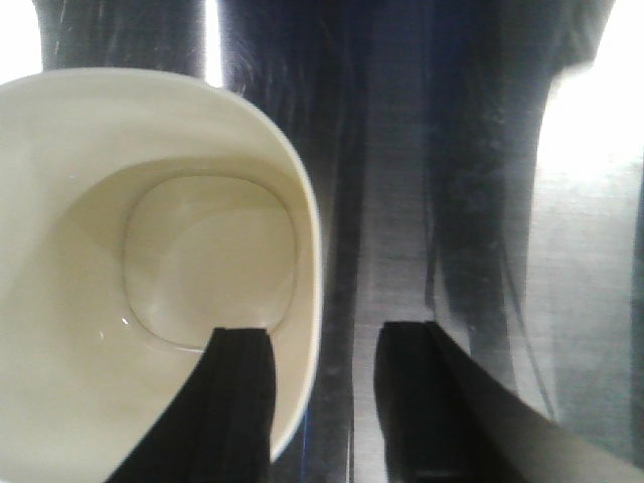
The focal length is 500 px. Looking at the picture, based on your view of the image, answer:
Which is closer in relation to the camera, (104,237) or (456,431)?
(456,431)

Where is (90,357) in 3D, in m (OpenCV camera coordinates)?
(-0.110, 0.063, 0.238)

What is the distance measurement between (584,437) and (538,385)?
1.18 inches

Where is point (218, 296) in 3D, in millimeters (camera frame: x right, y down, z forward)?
(-57, 39, 277)

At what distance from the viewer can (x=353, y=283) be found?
0.889ft

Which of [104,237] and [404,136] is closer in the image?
[104,237]

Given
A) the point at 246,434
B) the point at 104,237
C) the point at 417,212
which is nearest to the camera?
the point at 246,434

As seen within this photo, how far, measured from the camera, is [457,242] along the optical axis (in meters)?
0.27

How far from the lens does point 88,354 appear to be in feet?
0.78

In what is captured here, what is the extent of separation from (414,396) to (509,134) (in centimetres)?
21.7

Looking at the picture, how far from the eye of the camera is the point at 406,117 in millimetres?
273

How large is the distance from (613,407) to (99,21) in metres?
0.35

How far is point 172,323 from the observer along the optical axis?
275 millimetres

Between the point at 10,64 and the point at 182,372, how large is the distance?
8.15 inches

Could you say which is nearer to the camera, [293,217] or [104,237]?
[104,237]

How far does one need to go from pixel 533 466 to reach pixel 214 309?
233mm

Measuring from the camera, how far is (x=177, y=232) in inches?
10.97

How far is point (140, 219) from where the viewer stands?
0.28 m

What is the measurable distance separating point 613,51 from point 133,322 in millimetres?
296

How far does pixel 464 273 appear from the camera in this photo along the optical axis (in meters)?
0.27

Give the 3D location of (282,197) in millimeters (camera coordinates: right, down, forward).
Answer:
(-22, -15, 271)

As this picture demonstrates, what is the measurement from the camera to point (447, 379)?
8.5cm

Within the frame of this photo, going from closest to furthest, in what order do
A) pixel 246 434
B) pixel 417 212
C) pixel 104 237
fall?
pixel 246 434 → pixel 104 237 → pixel 417 212
